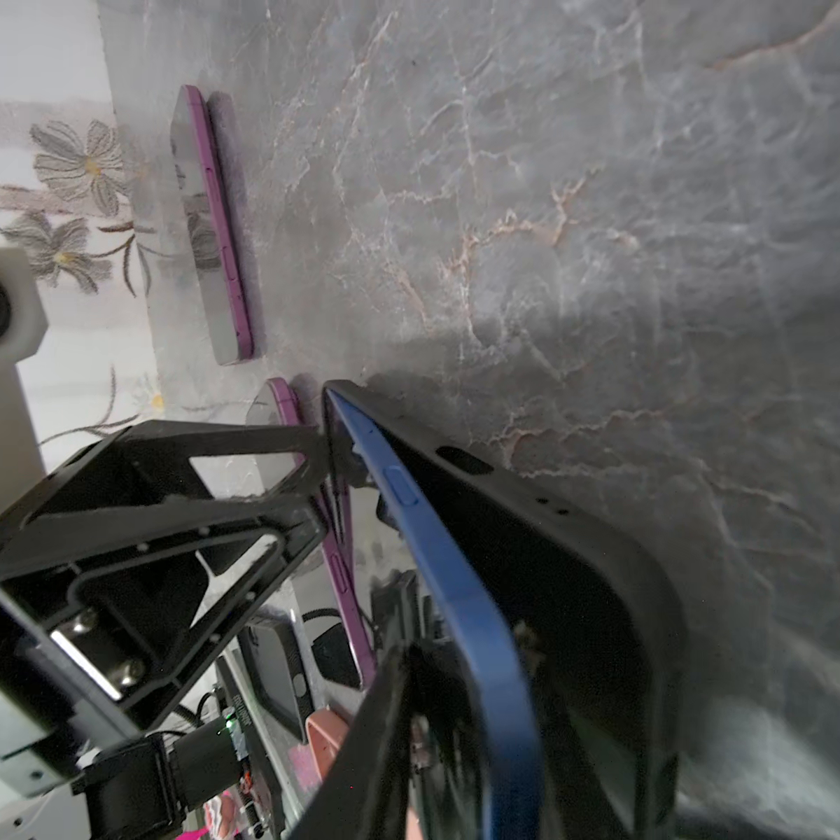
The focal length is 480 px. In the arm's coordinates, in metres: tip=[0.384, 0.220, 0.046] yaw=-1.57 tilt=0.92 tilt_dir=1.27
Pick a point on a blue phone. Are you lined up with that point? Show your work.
Blue phone: pixel (502, 736)
Spot straight below the gripper: (570, 600)
Error right in the picture ≈ 0.027 m, ignoring height (the point only appears left of the landing spot because of the viewpoint)
Error up in the picture ≈ 0.017 m, ignoring height (the point only appears below the landing spot because of the viewpoint)
Picture right, in the arm's axes = (cos(yaw), sin(yaw)) = (cos(-1.57), sin(-1.57)) = (0.001, -1.000)
Picture up, in the arm's axes = (-sin(yaw), cos(yaw)) = (1.000, 0.001)
Move = error right * picture right + error up * picture up = 0.027 * (0.001, -1.000) + 0.017 * (1.000, 0.001) = (0.017, -0.027) m
New position = tip + move = (0.384, 0.220) + (0.017, -0.027) = (0.401, 0.193) m
Distance to move = sqrt(0.017^2 + (-0.027)^2) = 0.032 m
Lined up (within 0.02 m)? 0.032 >= 0.02, so no
